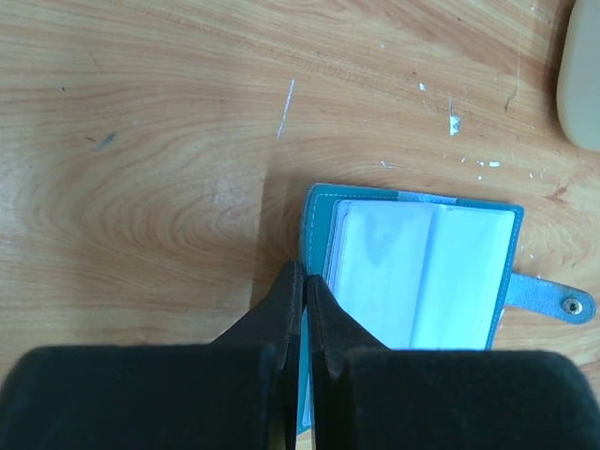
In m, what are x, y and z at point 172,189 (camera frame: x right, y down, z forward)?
(-0.044, -0.012, 0.139)

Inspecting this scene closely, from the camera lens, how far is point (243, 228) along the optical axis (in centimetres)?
15.5

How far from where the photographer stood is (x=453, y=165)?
0.674ft

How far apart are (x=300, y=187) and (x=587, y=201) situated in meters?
0.237

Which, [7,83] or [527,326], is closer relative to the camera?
[7,83]

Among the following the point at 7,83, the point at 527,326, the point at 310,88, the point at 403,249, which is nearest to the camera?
the point at 7,83

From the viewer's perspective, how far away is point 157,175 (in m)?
0.136

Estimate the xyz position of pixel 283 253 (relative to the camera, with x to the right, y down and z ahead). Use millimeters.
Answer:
(-7, 12, 166)

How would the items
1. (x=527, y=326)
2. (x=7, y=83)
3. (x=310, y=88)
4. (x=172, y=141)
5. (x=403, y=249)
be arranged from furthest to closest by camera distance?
(x=527, y=326) → (x=403, y=249) → (x=310, y=88) → (x=172, y=141) → (x=7, y=83)

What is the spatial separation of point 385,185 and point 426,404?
15.9cm

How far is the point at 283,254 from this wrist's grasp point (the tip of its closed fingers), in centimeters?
2.1

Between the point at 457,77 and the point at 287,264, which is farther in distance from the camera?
the point at 457,77

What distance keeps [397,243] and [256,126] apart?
0.082 meters

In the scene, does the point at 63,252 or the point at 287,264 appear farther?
the point at 287,264

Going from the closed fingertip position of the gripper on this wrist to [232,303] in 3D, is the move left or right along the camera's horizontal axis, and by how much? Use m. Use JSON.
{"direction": "left", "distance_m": 0.030}

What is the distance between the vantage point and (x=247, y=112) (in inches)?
5.78

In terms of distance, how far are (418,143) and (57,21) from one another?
147 millimetres

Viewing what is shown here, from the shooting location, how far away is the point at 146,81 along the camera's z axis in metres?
0.129

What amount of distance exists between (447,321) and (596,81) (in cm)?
15.0

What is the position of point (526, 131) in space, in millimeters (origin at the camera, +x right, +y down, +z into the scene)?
(131, -54, 230)

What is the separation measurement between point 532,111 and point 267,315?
0.214m

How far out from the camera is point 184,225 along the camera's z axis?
14.4 cm

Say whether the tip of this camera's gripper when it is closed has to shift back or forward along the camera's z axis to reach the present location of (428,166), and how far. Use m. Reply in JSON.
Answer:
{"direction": "forward", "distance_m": 0.048}

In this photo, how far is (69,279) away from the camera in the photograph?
12.9 centimetres

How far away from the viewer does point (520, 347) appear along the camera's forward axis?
0.277 m

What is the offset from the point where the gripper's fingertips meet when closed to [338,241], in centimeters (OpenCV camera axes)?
(1.3, -1.3, 1.2)

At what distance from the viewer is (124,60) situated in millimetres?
124
